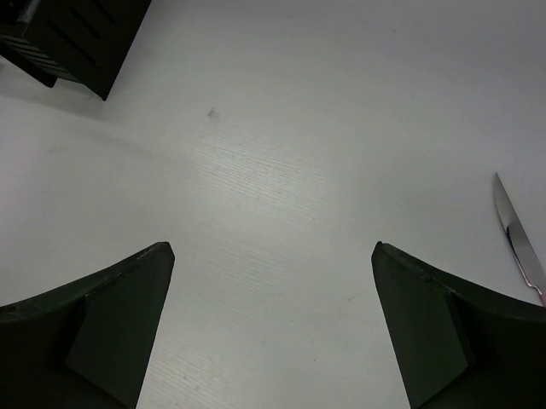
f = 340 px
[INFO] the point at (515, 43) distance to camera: 366 millimeters
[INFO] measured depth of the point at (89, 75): 427 millimeters
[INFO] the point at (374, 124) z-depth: 377 millimeters
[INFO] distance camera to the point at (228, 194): 392 millimeters
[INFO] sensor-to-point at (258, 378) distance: 337 millimeters
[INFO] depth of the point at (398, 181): 356 millimeters
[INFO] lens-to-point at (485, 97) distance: 359 millimeters
